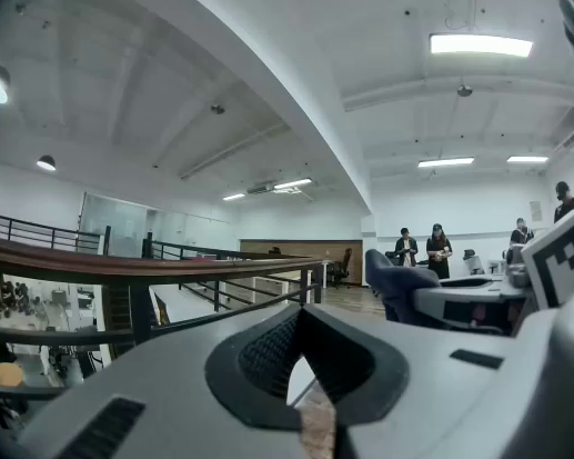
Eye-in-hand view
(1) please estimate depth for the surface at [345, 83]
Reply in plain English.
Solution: It's 1.98 m away.
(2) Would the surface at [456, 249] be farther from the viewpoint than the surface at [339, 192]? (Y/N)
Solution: N
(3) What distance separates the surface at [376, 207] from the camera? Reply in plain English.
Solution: The surface at [376, 207] sits about 4.55 m away.
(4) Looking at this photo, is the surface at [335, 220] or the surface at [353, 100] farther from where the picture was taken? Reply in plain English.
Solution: That would be the surface at [335, 220].
